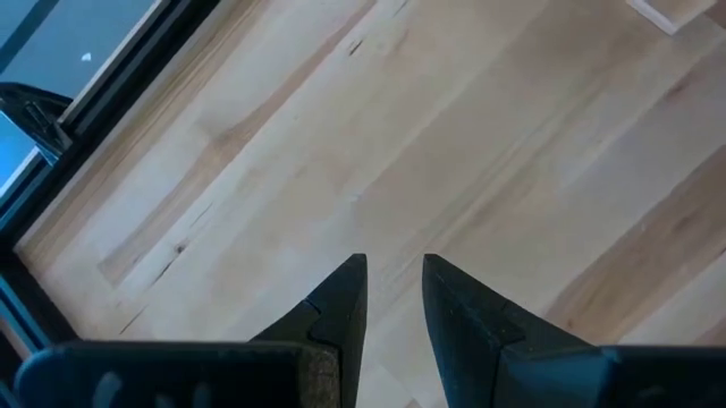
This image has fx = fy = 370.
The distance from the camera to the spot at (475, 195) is 24.3 cm.
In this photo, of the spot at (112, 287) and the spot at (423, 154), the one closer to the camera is the spot at (423, 154).
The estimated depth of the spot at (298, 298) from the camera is 26.4 cm.
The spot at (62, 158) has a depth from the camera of 27.5 cm.
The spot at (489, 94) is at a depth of 24.3 cm.
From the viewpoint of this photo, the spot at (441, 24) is 25.0 cm away.
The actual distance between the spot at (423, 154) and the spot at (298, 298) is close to 13.5 cm.
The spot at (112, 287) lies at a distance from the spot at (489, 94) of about 32.2 cm.
